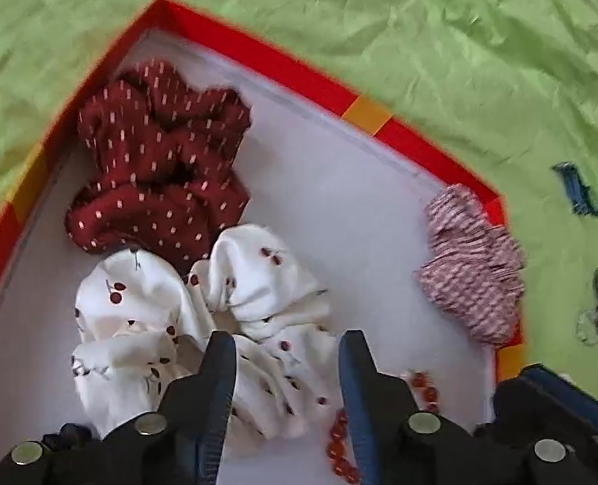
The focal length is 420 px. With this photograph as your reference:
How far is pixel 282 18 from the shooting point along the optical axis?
0.273m

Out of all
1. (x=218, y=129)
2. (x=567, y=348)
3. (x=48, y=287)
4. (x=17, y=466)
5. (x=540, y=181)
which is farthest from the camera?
(x=540, y=181)

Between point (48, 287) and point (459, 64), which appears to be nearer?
point (48, 287)

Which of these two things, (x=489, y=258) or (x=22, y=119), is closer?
(x=22, y=119)

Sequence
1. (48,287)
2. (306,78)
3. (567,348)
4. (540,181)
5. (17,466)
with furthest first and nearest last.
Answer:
1. (540,181)
2. (567,348)
3. (306,78)
4. (48,287)
5. (17,466)

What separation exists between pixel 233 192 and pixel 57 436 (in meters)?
0.110

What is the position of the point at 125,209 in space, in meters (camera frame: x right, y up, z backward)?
(-0.059, 0.011, -0.133)

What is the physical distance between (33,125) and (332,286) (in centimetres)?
15.7

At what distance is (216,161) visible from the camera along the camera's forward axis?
0.158m

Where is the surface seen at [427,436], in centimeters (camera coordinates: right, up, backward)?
(2.6, -3.9, -7.4)

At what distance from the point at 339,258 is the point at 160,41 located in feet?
0.488

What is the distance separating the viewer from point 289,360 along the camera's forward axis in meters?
0.139

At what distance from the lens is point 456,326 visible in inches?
9.18

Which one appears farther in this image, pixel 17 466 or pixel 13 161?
pixel 13 161

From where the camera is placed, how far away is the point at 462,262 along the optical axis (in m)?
0.221

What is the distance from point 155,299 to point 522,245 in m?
0.302

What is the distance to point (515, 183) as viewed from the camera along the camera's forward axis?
0.348m

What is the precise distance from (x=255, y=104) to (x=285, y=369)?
0.145 m

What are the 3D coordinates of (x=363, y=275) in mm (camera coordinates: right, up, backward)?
(33, -17, -211)

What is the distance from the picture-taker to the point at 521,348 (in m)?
0.223

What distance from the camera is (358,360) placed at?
4.24 inches

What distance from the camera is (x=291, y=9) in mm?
284
